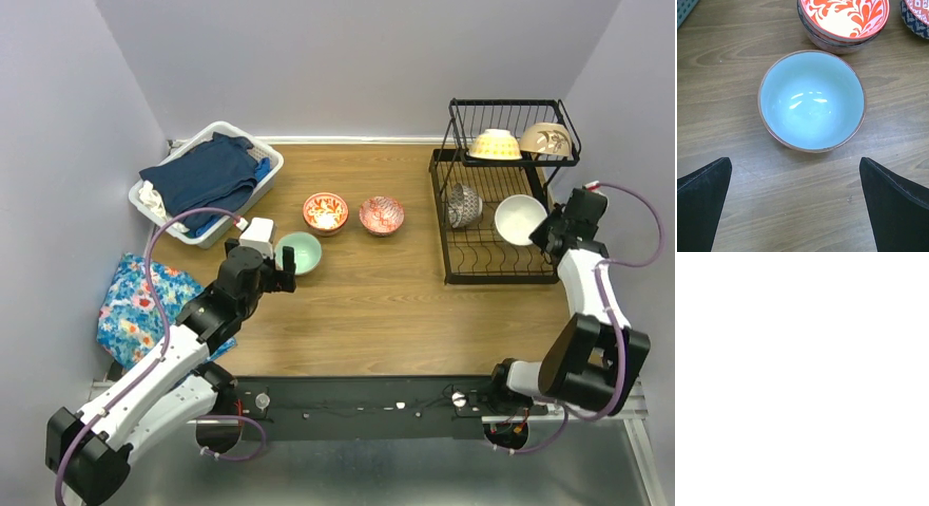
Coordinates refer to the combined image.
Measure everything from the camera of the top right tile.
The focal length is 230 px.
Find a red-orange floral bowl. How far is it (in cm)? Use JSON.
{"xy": [844, 14], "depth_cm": 32.3}
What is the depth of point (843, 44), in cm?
27.6
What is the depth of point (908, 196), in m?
0.085
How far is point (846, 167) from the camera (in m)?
0.299
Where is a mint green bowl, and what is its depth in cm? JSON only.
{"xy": [812, 99], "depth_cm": 29.0}
